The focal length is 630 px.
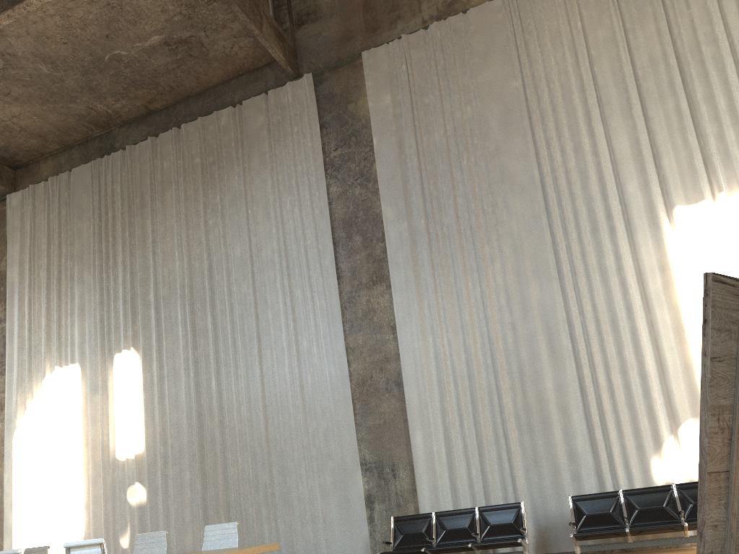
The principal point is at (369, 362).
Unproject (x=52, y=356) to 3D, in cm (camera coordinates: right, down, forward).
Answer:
(-643, -12, 1285)

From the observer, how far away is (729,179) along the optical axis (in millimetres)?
8483

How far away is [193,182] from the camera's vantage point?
12.0 metres

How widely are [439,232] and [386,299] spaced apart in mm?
1343

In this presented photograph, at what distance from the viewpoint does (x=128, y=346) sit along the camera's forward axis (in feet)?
39.6

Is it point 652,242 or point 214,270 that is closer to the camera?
point 652,242

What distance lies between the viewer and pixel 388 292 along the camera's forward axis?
1031 centimetres

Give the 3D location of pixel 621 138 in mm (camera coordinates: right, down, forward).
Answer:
(3605, -3221, 9092)

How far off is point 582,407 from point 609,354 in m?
0.81

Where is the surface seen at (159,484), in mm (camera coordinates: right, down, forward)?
(-3710, 2154, 11224)

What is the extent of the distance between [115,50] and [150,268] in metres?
3.84

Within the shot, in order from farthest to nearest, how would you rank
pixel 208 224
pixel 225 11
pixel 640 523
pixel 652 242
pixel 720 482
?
pixel 208 224, pixel 225 11, pixel 652 242, pixel 640 523, pixel 720 482

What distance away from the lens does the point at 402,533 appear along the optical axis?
8.61 metres

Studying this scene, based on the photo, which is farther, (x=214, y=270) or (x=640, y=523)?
(x=214, y=270)

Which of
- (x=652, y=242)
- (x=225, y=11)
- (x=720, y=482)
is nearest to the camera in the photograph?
(x=720, y=482)

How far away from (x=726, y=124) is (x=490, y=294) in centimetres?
385

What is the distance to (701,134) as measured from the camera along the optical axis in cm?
866

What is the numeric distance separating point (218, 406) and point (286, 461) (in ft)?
5.49

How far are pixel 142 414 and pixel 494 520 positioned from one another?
22.6 feet

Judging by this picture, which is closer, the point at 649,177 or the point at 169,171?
the point at 649,177

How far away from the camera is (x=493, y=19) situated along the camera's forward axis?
10174 millimetres

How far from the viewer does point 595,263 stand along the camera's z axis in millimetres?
8987

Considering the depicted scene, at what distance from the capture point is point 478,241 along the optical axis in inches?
379
